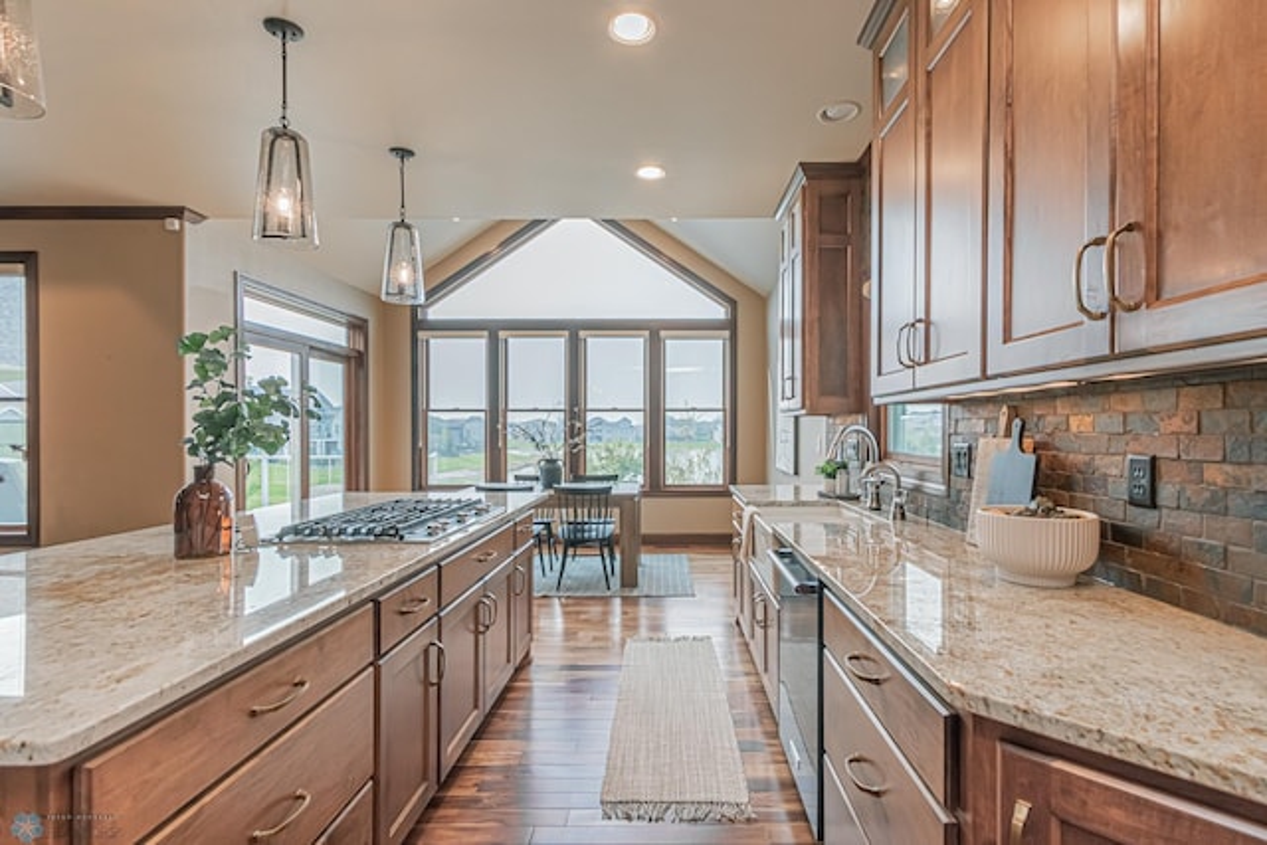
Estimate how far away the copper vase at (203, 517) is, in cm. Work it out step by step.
Edge pixels: (203, 463), (203, 557)
True span ≈ 25.5 cm
Span in pixels = 557 - 463 = 94 px
Focal length ≈ 640 px
Distance = focal length * true span / span in pixels = 640 * 25.5 / 94 = 173.6 cm
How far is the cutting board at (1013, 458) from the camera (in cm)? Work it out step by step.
Edge pixels: (1017, 417), (1007, 506)
True span ≈ 25.2 cm
Span in pixels = sqrt((1017 - 1007)^2 + (506 - 417)^2) = 90 px
Distance = focal length * true span / span in pixels = 640 * 25.2 / 90 = 179.2 cm
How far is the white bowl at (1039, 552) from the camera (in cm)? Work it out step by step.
Edge pixels: (978, 545), (1100, 546)
True span ≈ 26.5 cm
Span in pixels = sqrt((1100 - 978)^2 + (546 - 545)^2) = 122 px
Distance = focal length * true span / span in pixels = 640 * 26.5 / 122 = 139.0 cm
